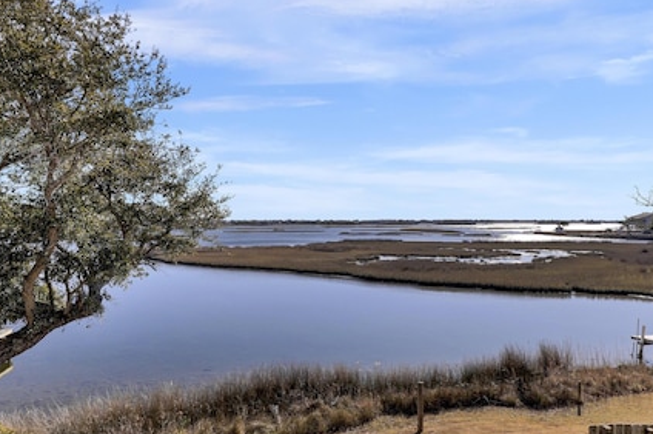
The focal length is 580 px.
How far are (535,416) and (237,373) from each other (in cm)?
1189

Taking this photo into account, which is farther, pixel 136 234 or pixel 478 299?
pixel 478 299

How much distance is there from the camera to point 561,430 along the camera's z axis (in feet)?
55.5

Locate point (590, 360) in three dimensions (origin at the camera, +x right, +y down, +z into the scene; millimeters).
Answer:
(11053, 6054, 25109)

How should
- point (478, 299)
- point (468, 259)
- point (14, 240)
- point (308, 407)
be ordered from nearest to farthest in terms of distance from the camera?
point (14, 240), point (308, 407), point (478, 299), point (468, 259)

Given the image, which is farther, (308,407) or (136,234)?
(308,407)

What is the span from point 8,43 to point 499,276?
170 ft

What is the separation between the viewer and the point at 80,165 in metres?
11.3

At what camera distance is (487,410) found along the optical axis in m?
19.4

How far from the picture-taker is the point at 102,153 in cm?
1162

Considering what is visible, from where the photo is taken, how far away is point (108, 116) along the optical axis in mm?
10816

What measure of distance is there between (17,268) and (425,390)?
46.3 feet

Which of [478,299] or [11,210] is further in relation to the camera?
[478,299]

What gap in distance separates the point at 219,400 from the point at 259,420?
184cm

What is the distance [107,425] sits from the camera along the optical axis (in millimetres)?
16801

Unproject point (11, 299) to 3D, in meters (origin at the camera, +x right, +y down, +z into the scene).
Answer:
(-6.51, 1.70, 11.74)

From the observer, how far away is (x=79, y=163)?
11.2m

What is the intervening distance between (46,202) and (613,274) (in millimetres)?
56765

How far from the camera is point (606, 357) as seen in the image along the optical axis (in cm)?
2657

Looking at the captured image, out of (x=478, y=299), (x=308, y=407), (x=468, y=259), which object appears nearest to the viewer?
(x=308, y=407)

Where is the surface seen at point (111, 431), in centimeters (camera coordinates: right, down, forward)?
(-605, 604, 1612)

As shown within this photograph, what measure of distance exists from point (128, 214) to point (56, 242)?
1810 mm

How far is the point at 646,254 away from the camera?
80.4 metres
